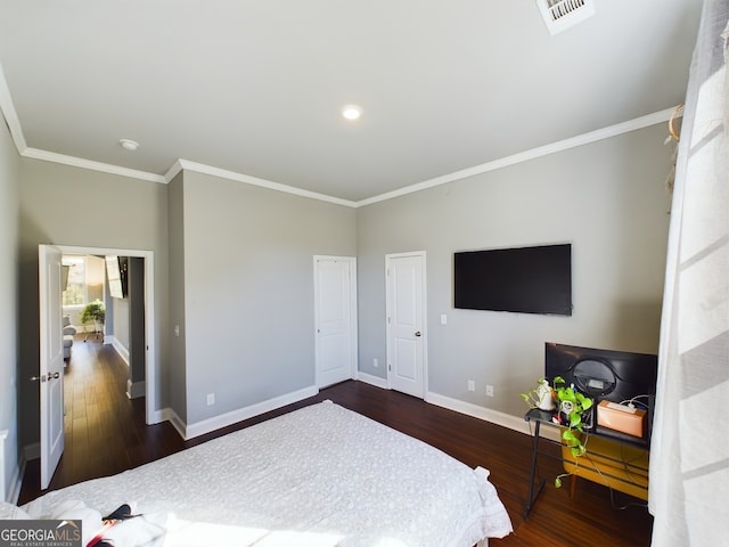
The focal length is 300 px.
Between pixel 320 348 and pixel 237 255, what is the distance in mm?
1764

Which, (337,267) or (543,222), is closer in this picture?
(543,222)

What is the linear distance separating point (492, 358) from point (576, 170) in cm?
200

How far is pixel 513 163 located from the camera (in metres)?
3.09

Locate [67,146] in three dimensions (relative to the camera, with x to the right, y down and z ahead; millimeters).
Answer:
(-2659, -1138, 2684)

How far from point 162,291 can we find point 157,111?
6.77 feet

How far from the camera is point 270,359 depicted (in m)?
3.70

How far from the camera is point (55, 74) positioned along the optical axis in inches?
70.1

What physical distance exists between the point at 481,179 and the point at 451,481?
114 inches

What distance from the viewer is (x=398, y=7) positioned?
1.39 metres

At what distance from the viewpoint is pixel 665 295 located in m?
1.26

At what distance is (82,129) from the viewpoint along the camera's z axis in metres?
2.40

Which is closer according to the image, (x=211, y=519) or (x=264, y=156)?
(x=211, y=519)

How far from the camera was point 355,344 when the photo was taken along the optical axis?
477 centimetres

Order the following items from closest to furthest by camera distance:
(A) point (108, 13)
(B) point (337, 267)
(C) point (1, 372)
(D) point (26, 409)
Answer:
(A) point (108, 13)
(C) point (1, 372)
(D) point (26, 409)
(B) point (337, 267)

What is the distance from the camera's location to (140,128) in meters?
2.40

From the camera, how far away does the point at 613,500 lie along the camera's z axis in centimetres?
206

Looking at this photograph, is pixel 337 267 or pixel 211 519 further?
pixel 337 267

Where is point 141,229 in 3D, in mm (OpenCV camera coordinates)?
(-2491, -490, 3350)

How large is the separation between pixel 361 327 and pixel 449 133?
3.06 meters

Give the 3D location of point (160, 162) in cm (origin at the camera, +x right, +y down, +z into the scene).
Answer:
(-210, -114, 307)

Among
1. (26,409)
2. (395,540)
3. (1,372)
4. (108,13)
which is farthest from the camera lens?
(26,409)

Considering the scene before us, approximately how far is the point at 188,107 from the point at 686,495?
10.4ft
